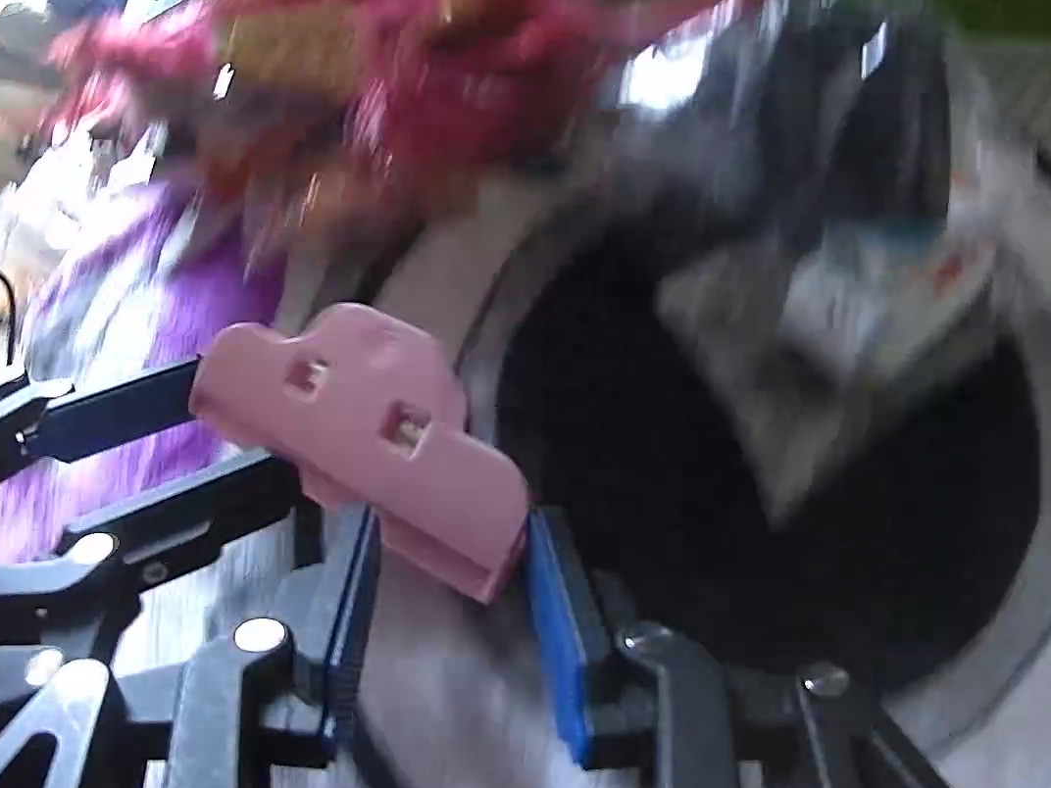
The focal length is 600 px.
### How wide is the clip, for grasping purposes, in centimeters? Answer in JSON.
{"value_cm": 4.5}

